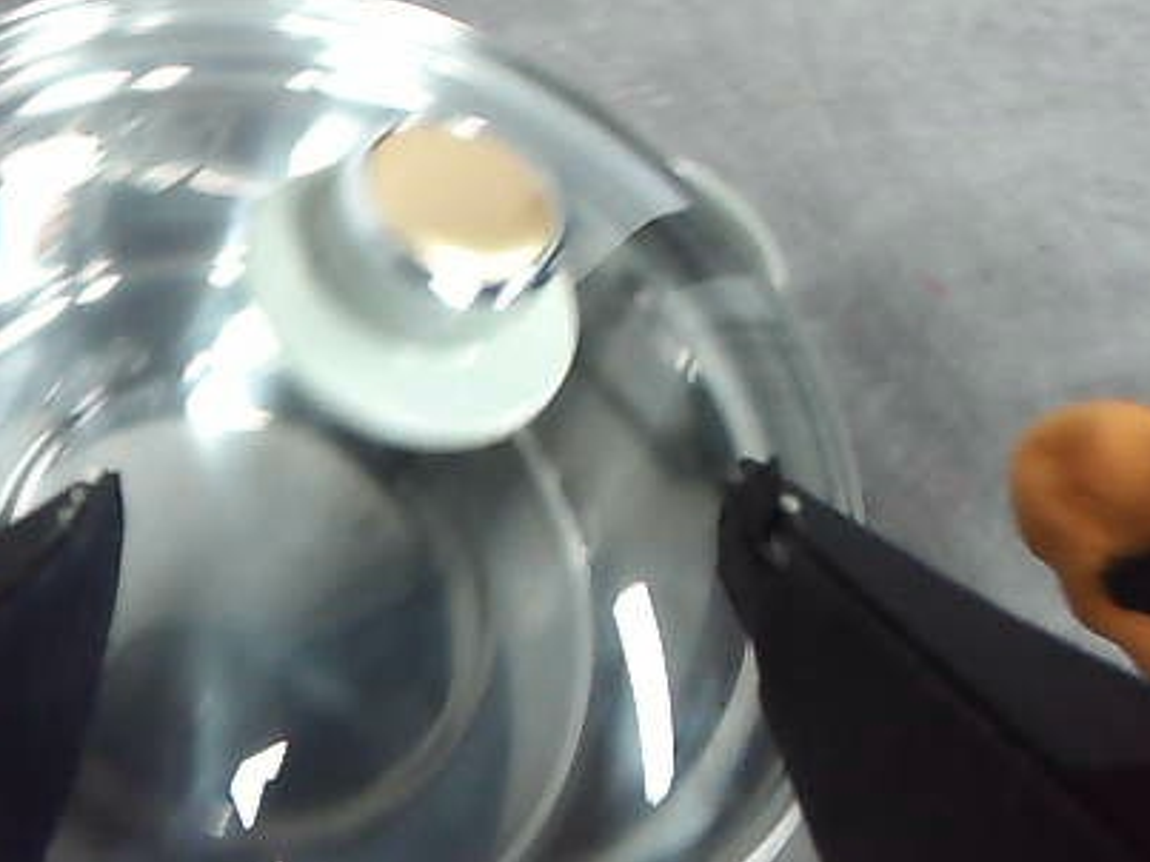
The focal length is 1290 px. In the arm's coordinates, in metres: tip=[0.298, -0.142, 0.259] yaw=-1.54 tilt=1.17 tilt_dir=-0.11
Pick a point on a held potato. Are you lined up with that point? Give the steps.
Held potato: at (1134, 518)
Spot straight below the gripper: below the image
Error right in the image: about 0.163 m
Error up in the image: about 0.068 m
Image right, in the arm's axes = (cos(yaw), sin(yaw)) = (cos(-1.54), sin(-1.54)) = (0.031, -1.000)
Image up, in the arm's axes = (-sin(yaw), cos(yaw)) = (1.000, 0.031)
Move = error right * image right + error up * image up = 0.163 * (0.031, -1.000) + 0.068 * (1.000, 0.031) = (0.073, -0.161) m
Goal = tip + move = (0.298, -0.142) + (0.073, -0.161) = (0.371, -0.303) m
Distance to move = sqrt(0.073^2 + (-0.161)^2) = 0.177 m
Lined up (within 0.02 m)? 0.177 >= 0.02, so no
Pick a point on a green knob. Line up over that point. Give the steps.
Green knob: at (420, 278)
Spot straight below the gripper: below the image
Error right in the image: about 0.016 m
Error up in the image: about 0.085 m
Image right, in the arm's axes = (cos(yaw), sin(yaw)) = (cos(-1.54), sin(-1.54)) = (0.031, -1.000)
Image up, in the arm's axes = (-sin(yaw), cos(yaw)) = (1.000, 0.031)
Move = error right * image right + error up * image up = 0.016 * (0.031, -1.000) + 0.085 * (1.000, 0.031) = (0.085, -0.013) m
Goal = tip + move = (0.298, -0.142) + (0.085, -0.013) = (0.383, -0.155) m
Distance to move = sqrt(0.085^2 + (-0.013)^2) = 0.086 m
Lined up to begin with (within 0.02 m)? 0.086 >= 0.02, so no
